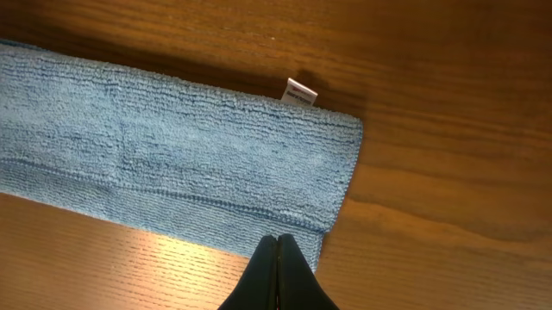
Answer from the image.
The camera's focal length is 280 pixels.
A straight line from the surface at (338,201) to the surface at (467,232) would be 9.5 cm long.
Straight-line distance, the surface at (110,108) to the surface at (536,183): 27.8 cm.
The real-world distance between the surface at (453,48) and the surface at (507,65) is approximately 3.5 cm.
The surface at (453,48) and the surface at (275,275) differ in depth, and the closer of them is the surface at (275,275).
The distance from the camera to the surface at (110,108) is 17.4 cm.
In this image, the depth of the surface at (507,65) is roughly 17.4 cm.
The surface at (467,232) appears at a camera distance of 18.9 cm.
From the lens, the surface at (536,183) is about 18.2 cm away.
